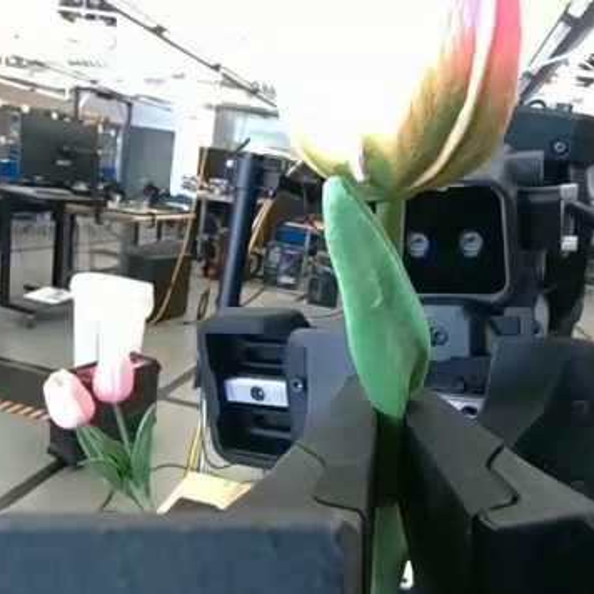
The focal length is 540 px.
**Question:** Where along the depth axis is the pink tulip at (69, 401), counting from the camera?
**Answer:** Its depth is about 42.7 cm.

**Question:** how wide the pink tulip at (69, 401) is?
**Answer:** About 3.4 cm across.

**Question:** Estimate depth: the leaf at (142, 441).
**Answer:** Around 49.0 cm.

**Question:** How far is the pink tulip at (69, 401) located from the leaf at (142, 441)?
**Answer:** approx 8.7 cm

